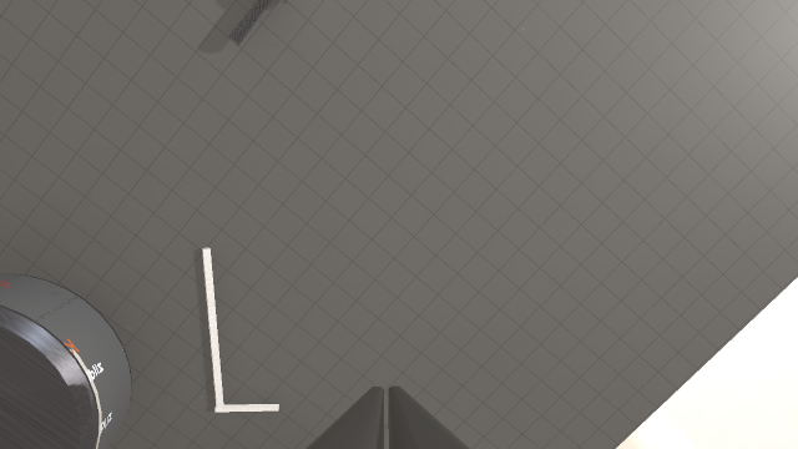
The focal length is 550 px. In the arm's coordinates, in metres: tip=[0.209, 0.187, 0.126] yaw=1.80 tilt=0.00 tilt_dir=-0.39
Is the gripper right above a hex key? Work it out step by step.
Hex key: pixel (216, 347)
Where the gripper would land: (385, 283)
Gap right in the picture: about -0.068 m
Gap up in the picture: about -0.025 m
Picture right, in the arm's axes = (cos(yaw), sin(yaw)) = (cos(1.80), sin(1.80)) = (-0.227, 0.974)
Picture up, in the arm's axes = (-sin(yaw), cos(yaw)) = (-0.974, -0.227)
Move = gap right * picture right + gap up * picture up = -0.068 * (-0.227, 0.974) + (-0.025) * (-0.974, -0.227) = (0.040, -0.061) m
Goal = tip + move = (0.209, 0.187) + (0.040, -0.061) = (0.249, 0.126) m
Length of the move = sqrt(0.040^2 + (-0.061)^2) = 0.073 m
Lined up (within 0.02 m)? 0.073 >= 0.02, so no
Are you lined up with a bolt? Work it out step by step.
Bolt: pixel (249, 20)
Where the gripper would land: (385, 283)
Gap right in the picture: about -0.046 m
Gap up in the picture: about 0.097 m
Picture right, in the arm's axes = (cos(yaw), sin(yaw)) = (cos(1.80), sin(1.80)) = (-0.227, 0.974)
Picture up, in the arm's axes = (-sin(yaw), cos(yaw)) = (-0.974, -0.227)
Move = gap right * picture right + gap up * picture up = -0.046 * (-0.227, 0.974) + 0.097 * (-0.974, -0.227) = (-0.084, -0.067) m
Goal = tip + move = (0.209, 0.187) + (-0.084, -0.067) = (0.125, 0.120) m
Length of the move = sqrt((-0.084)^2 + (-0.067)^2) = 0.107 m
Lined up (within 0.02 m)? 0.107 >= 0.02, so no
